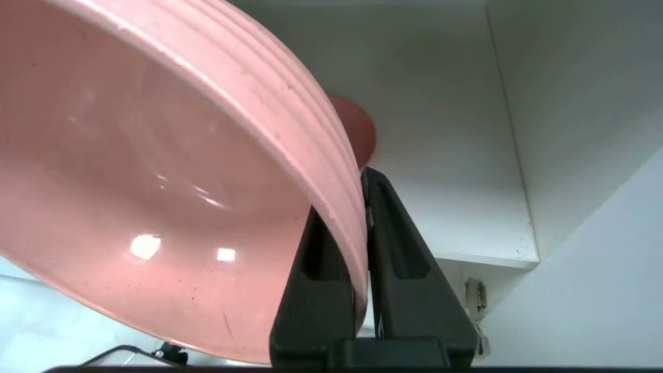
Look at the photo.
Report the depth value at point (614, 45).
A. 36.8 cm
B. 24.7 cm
B
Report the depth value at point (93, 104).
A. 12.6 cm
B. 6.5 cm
A
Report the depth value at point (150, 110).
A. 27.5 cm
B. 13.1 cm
B
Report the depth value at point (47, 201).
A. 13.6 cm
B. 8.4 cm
A
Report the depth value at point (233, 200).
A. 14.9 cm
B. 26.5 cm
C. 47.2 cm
A
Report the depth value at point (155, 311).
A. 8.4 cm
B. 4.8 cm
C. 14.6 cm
C
